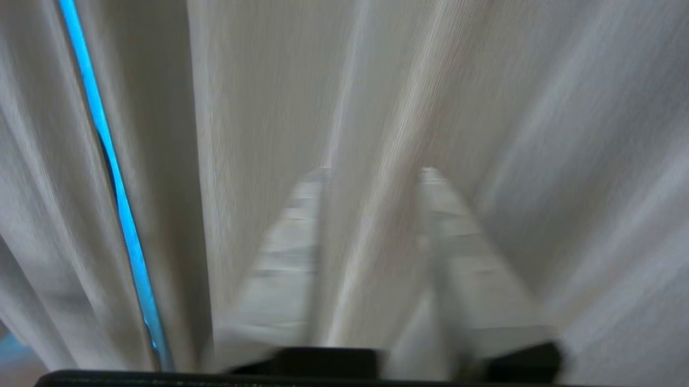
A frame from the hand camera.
Estimate depth: the point at (x=44, y=120). Report lengths in millimeters. Digits only.
399
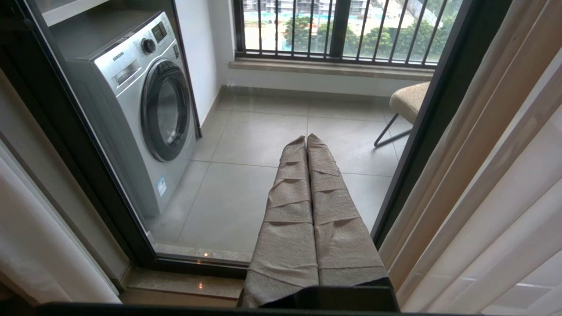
Estimate depth: the point at (x=181, y=248). Report lengths in millimeters. Digits only.
1069
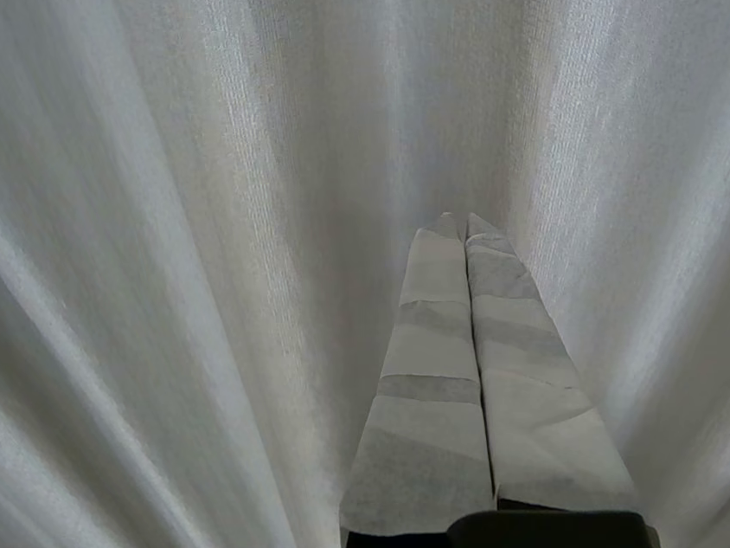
Estimate depth: the point at (x=503, y=75). Report lengths in millimeters. Digits only.
211
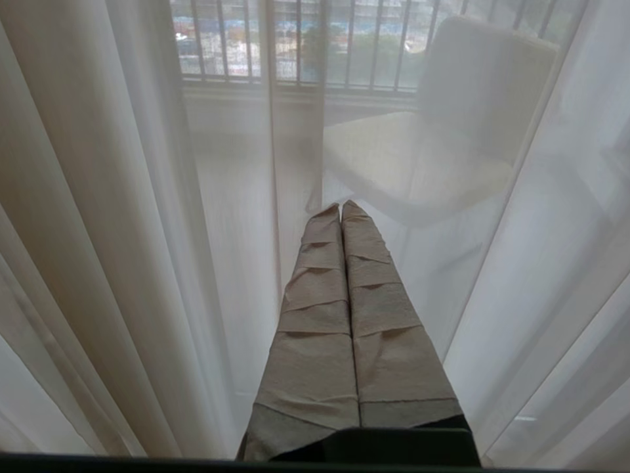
Estimate depth: the point at (x=37, y=60). Report lengths in millimeters. Digits only.
337
